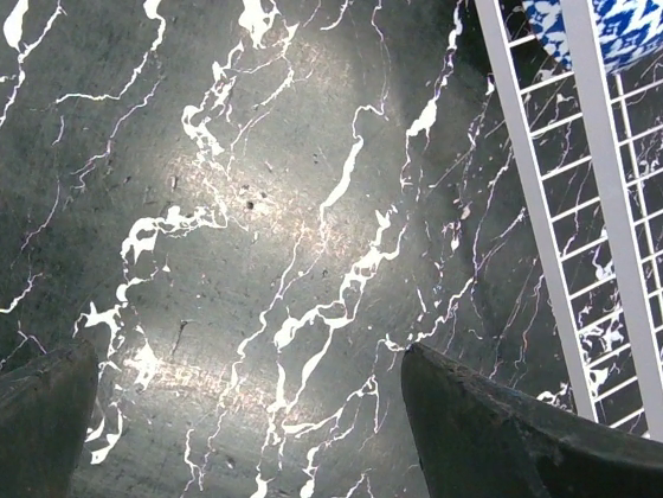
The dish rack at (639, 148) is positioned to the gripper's right.
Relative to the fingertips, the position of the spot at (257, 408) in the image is lower.
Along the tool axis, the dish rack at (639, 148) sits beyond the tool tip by 0.24 m.
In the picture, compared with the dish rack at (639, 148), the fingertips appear lower.
